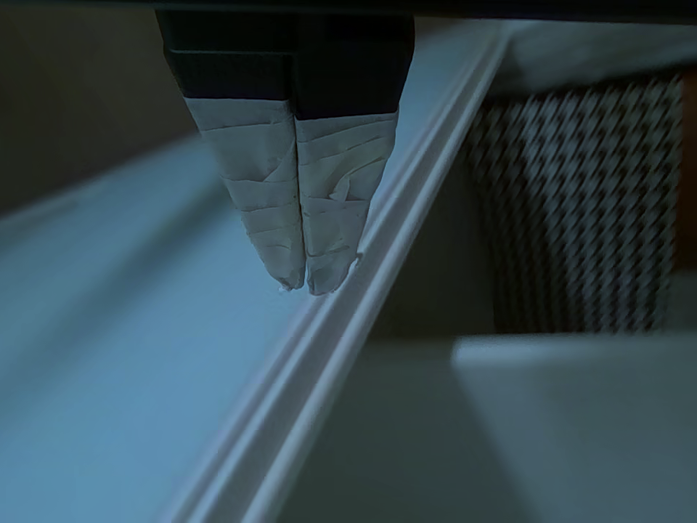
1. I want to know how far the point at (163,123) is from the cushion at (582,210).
Approx. 0.880 m.
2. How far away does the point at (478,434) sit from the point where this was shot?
Approx. 0.353 m.
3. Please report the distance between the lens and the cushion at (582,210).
Approx. 0.579 m.
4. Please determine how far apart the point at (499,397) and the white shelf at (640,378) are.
Approx. 0.088 m.
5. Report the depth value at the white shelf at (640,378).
Approx. 0.260 m.
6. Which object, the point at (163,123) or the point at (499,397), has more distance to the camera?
The point at (163,123).
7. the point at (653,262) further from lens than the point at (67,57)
No.
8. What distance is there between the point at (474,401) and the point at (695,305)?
Approx. 0.508 m.
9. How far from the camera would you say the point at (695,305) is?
Approx. 0.647 m.
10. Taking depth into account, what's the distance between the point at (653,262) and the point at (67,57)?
Approx. 1.201 m.
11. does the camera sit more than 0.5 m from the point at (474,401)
No.
